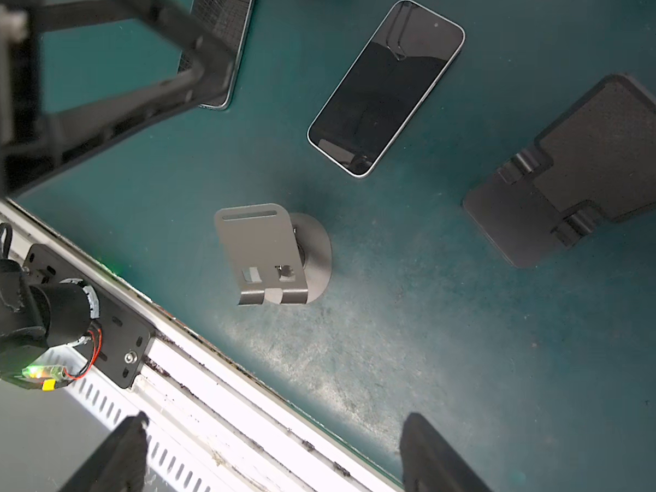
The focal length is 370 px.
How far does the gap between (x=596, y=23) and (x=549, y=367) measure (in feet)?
0.85

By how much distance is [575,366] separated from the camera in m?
0.32

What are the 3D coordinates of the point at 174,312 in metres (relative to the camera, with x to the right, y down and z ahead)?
(-0.163, 0.066, 0.374)

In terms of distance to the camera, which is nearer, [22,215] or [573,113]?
[573,113]

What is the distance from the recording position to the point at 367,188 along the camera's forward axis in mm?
346

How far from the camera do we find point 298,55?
0.36 metres

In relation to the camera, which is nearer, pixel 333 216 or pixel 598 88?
pixel 598 88

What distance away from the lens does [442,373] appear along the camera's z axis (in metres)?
0.33

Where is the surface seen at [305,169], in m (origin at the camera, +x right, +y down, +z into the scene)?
(-0.024, -0.071, 0.356)

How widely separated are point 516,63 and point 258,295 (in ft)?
0.93

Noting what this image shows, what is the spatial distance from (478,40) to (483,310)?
8.56 inches

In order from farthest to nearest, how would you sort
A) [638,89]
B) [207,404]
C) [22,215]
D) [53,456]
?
[22,215] → [53,456] → [207,404] → [638,89]

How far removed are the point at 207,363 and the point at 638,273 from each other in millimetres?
365

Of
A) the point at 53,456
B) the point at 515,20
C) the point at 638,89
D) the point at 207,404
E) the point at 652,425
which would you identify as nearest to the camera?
the point at 638,89

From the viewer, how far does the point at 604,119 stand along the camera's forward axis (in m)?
0.22

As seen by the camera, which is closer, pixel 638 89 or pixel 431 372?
pixel 638 89

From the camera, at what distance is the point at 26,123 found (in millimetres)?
77

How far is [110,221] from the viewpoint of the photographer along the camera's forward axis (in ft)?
1.29

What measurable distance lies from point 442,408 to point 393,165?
0.20m

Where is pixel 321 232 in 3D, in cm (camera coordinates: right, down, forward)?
(-0.7, -1.2, 35.1)

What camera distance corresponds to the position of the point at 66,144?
0.09 meters

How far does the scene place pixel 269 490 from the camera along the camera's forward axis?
1.136 feet

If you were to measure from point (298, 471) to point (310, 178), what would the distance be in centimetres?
25.4
